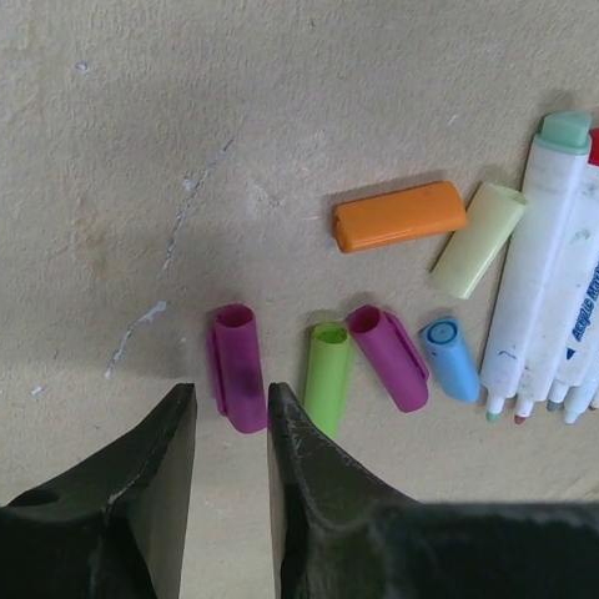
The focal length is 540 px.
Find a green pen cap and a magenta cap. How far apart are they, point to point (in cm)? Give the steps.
Green pen cap: at (331, 340), depth ≈ 15.3 cm
Magenta cap: at (378, 333), depth ≈ 15.0 cm
Gap in the image plane ≈ 1.3 cm
Depth gap = 15.3 - 15.0 = 0.3 cm
Straight-line distance = √(gap in the image plane² + depth gap²) = √(1.3² + 0.3²) = 1.3 cm
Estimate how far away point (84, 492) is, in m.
0.074
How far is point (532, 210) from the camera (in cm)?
13.9
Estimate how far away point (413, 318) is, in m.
0.163
